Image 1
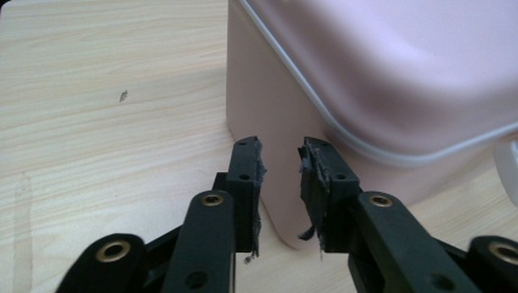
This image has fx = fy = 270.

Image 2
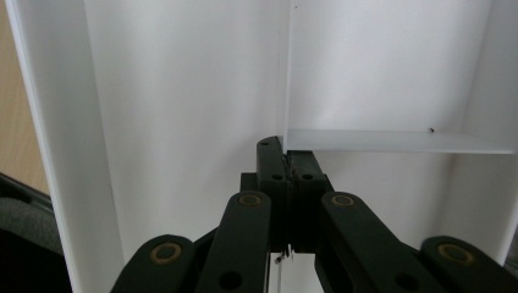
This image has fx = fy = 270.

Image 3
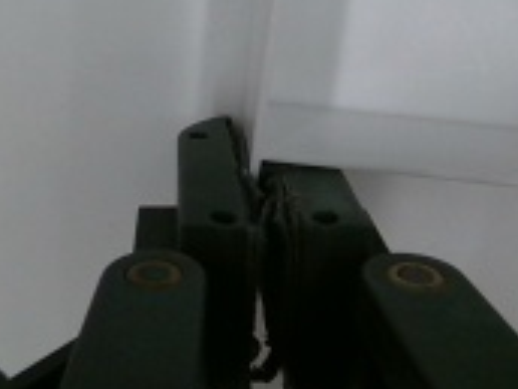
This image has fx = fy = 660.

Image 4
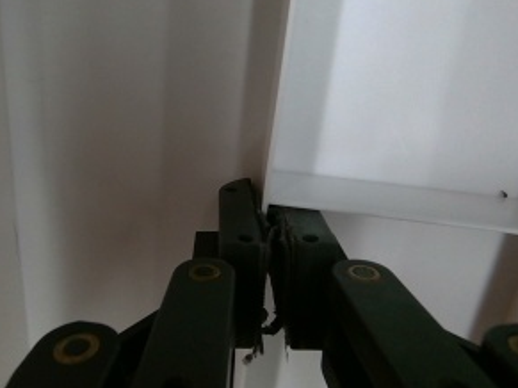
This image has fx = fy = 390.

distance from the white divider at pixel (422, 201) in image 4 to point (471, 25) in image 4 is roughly 5.9 cm
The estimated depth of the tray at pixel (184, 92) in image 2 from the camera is 17.1 cm.
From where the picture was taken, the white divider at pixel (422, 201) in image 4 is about 13.7 cm away.
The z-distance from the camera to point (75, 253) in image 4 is 16.8 cm.
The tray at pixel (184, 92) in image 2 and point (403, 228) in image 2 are 17.7 cm apart.
